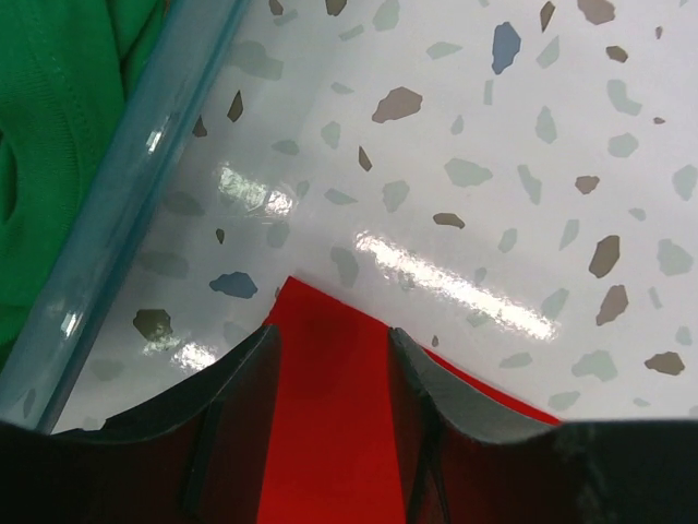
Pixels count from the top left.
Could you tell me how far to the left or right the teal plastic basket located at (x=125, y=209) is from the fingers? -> 43mm left, roughly.
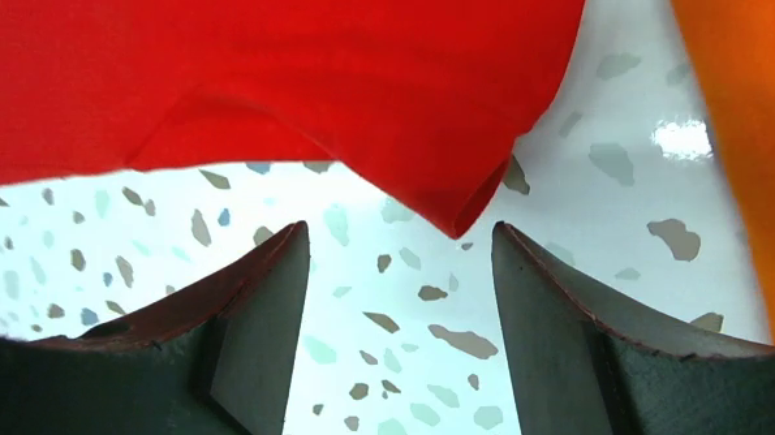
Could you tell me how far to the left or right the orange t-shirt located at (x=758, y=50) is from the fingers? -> 93mm right, roughly.
